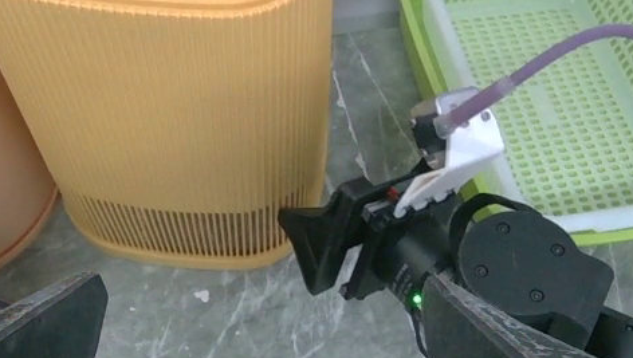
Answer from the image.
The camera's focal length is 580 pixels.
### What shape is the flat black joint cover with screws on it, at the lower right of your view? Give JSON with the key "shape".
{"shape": "round"}

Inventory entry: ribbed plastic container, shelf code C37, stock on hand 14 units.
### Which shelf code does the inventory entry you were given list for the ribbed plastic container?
Shelf code C37

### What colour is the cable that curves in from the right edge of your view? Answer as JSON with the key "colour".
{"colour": "purple"}

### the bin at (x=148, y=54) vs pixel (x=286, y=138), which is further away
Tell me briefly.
The more distant is pixel (x=286, y=138).

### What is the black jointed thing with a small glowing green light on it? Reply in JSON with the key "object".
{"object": "robot arm with a gripper"}

